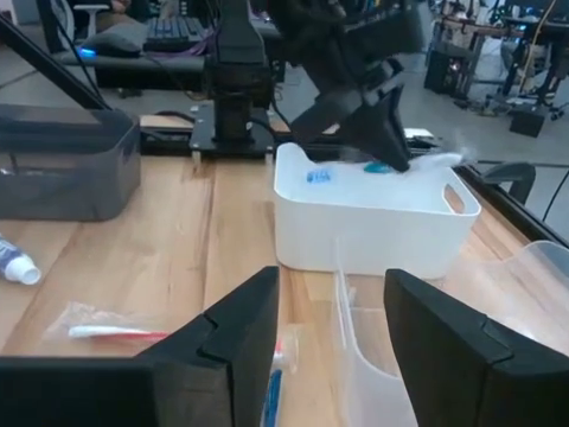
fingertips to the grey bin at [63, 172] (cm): 38.4
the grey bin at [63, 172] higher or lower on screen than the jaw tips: higher
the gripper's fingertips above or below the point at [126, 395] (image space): above
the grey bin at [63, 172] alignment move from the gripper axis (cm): 25.5 to the left, 4.0 down
